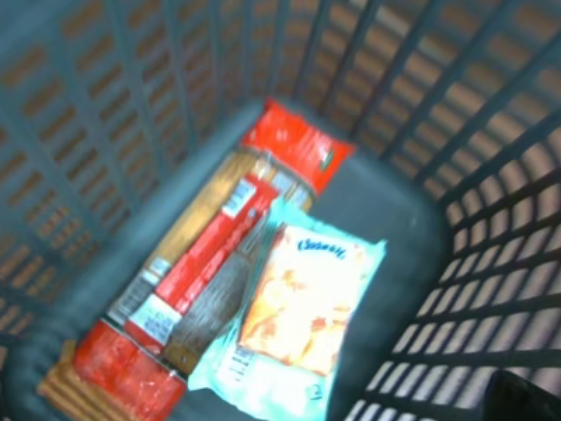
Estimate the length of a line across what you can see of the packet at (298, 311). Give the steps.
Actual span ~ 11.8 cm
Endpoints: (251, 414), (336, 229)
Span in pixels = sqrt((336 - 251)**2 + (414 - 229)**2) = 204 px
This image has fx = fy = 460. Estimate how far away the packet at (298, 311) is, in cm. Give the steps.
Distance = focal length * actual span / span in pixels = 460 * 11.8 / 204 = 26.6 cm
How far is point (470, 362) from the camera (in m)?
0.255
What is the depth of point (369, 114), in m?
0.372
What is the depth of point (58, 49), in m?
0.209
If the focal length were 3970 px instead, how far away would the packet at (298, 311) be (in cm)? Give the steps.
Distance = focal length * actual span / span in pixels = 3970 * 11.8 / 204 = 229.6 cm
